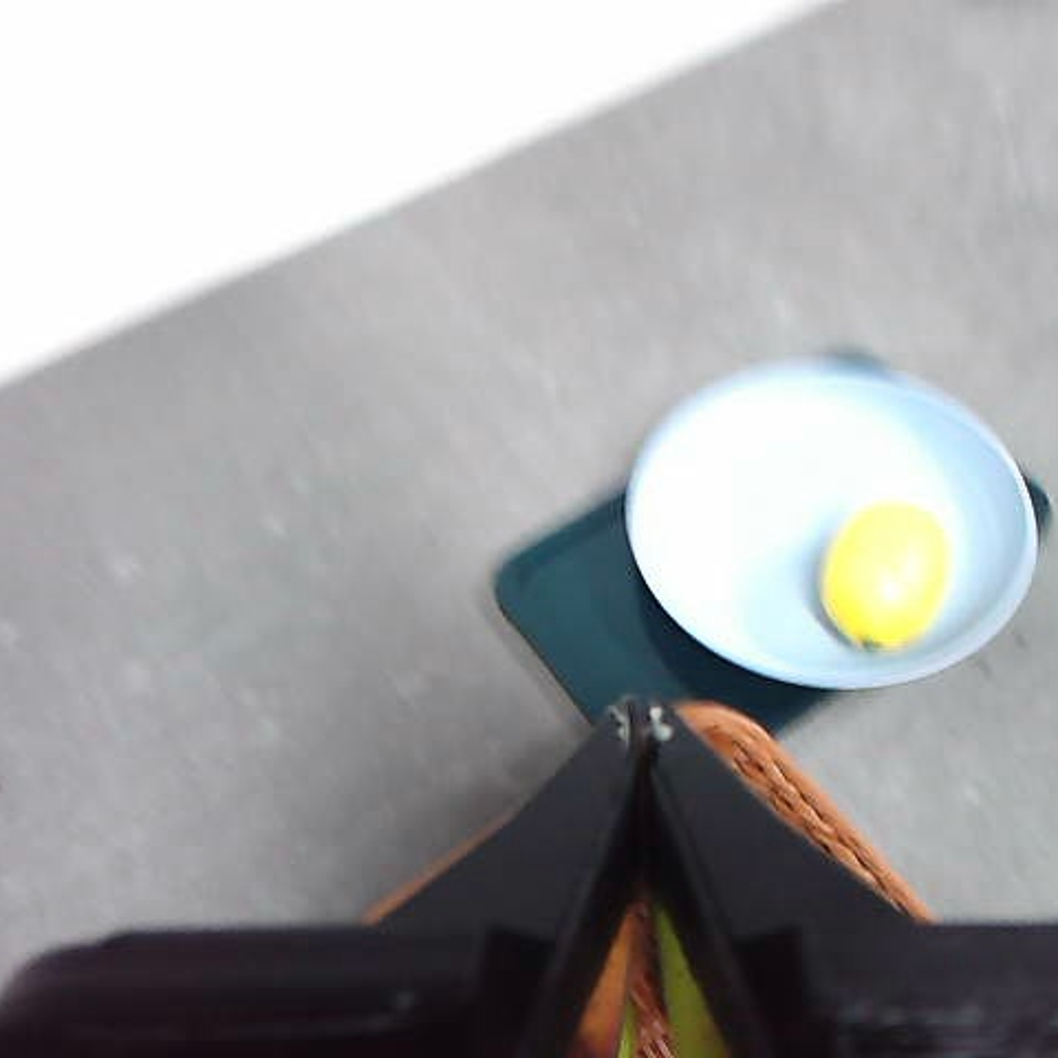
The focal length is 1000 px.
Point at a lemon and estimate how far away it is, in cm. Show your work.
Location: (887, 560)
Opposite edges: (884, 503), (884, 646)
Span in pixels = 646 - 503 = 143 px
Actual span ≈ 6.7 cm
Distance from the camera = focal length · actual span / span in pixels = 1000 · 6.7 / 143 = 46.9 cm
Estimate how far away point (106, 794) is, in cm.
47.5
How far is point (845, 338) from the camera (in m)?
0.64
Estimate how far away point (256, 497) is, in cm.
58.4
